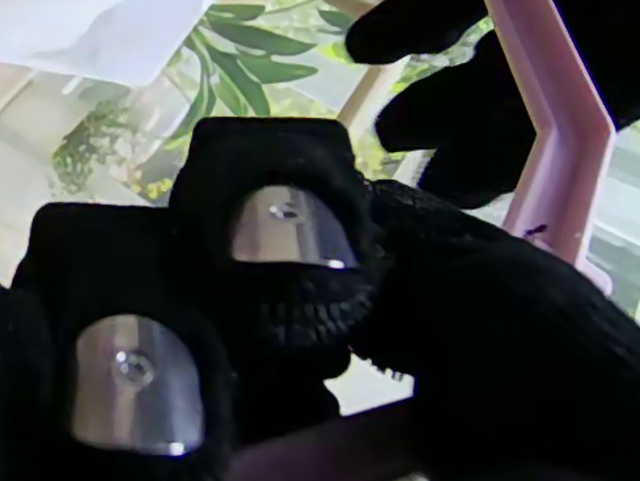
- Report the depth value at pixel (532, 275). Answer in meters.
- Around 0.081 meters.
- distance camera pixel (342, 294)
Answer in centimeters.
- Around 7.7 centimeters.
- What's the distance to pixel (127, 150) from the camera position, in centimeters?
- Around 58.8 centimeters.
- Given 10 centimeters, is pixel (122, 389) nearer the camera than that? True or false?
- True.
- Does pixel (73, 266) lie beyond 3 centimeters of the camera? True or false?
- True.
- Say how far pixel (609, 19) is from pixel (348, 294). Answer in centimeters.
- Around 13.2 centimeters.
